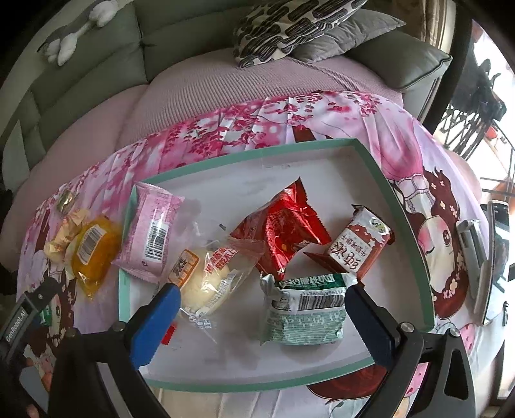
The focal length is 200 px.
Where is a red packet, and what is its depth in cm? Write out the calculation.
Pixel: (286, 225)
Edge pixels: (264, 205), (298, 250)
Apparent size = sqrt((298 - 264)^2 + (250 - 205)^2) = 56 px
Physical size ≈ 4.5 cm
Distance from the camera = focal length * physical size / apparent size = 200 * 4.5 / 56 = 16.1 cm
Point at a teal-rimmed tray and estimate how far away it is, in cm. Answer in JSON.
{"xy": [363, 154], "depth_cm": 20.5}
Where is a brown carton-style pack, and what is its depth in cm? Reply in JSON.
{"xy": [357, 244], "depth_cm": 15.5}
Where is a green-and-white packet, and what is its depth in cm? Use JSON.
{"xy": [306, 312], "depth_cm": 13.0}
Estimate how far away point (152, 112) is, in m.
0.351
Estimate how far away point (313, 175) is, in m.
0.221
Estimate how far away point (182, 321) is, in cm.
16.6
